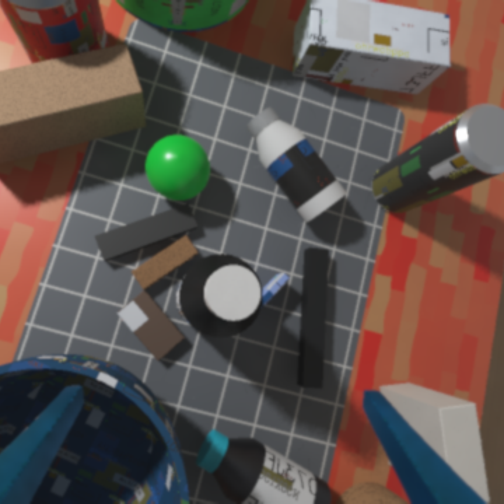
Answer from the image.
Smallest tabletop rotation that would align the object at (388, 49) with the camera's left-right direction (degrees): 3 deg
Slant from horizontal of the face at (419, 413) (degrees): 90 deg
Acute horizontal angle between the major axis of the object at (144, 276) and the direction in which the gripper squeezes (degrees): 36 deg
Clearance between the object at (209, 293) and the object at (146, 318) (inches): 0.4 inches
